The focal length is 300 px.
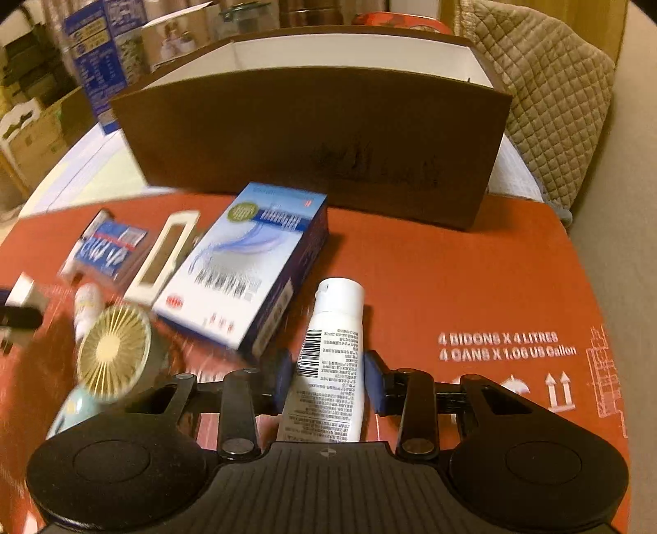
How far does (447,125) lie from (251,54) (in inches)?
14.32

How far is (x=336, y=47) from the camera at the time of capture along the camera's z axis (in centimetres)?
32.1

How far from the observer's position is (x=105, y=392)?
5.25 inches

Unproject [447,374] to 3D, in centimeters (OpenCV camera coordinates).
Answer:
(7.0, 5.3, 16.5)

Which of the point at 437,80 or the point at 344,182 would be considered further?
the point at 344,182

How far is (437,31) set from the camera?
0.349 meters

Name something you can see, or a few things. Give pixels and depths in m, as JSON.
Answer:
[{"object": "quilted chair", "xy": [550, 102], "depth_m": 0.448}, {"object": "white tube", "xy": [330, 357], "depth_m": 0.131}]

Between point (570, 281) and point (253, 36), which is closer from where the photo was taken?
point (570, 281)

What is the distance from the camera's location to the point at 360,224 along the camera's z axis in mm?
240

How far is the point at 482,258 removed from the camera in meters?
0.214

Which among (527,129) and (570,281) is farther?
(527,129)

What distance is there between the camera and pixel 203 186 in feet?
0.903

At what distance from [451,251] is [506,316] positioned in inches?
2.55

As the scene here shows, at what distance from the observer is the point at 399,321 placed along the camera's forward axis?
0.618 ft

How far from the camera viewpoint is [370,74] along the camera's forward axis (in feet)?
0.491

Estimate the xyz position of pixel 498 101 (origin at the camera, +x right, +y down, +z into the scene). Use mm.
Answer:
(100, -107, 136)

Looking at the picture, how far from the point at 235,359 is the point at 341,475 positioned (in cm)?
12.5

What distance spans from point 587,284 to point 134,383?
0.333 m
